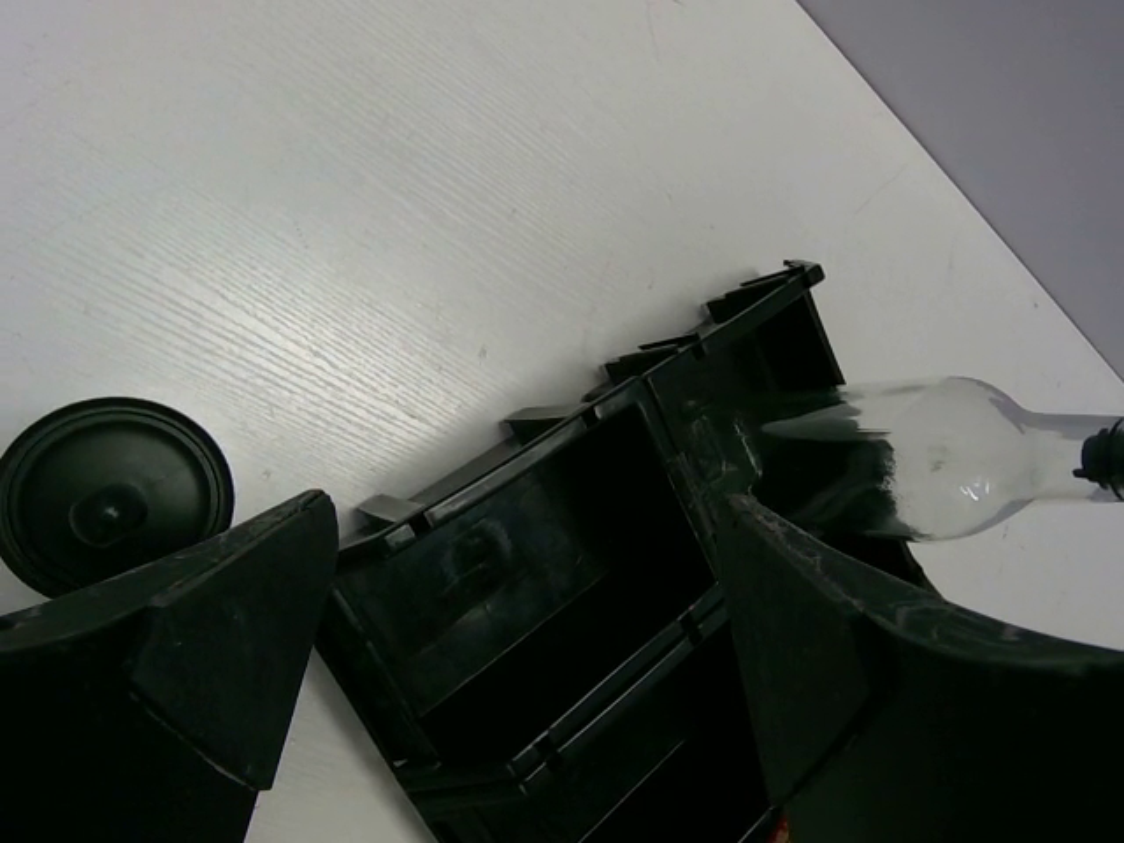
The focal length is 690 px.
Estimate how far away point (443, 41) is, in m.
0.36
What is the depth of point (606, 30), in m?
0.41
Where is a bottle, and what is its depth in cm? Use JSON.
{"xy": [922, 461], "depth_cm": 24.7}
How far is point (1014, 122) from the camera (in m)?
0.51
